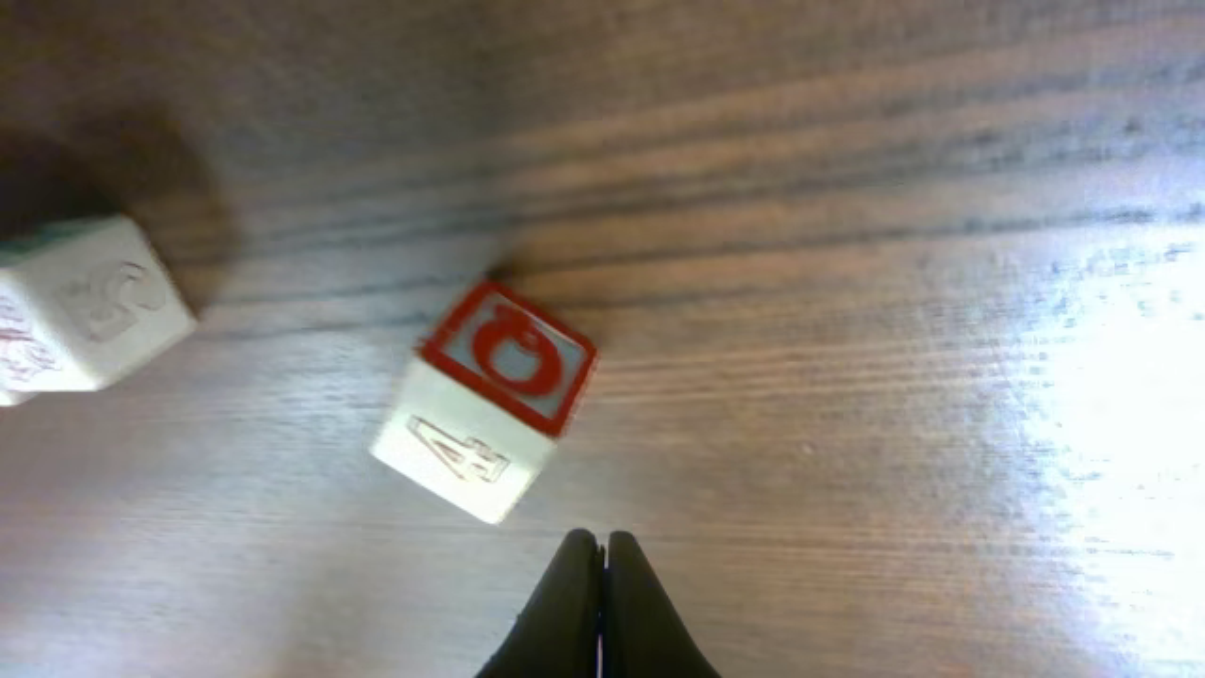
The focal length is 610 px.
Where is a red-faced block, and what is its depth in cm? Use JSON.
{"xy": [499, 370], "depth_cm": 11.3}
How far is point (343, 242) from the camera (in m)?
0.132
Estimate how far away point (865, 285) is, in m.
0.106
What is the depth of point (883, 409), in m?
0.119
